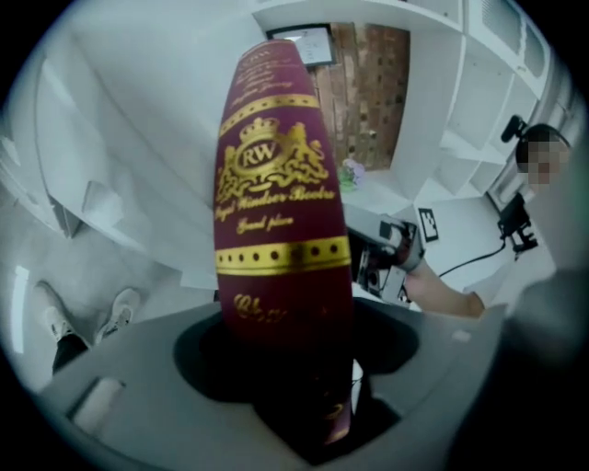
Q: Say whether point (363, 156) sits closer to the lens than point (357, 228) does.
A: no
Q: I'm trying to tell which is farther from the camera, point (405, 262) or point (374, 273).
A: point (374, 273)
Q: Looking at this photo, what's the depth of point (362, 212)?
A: 6 inches
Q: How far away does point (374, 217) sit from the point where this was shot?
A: 6 inches
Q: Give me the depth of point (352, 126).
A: 22 inches
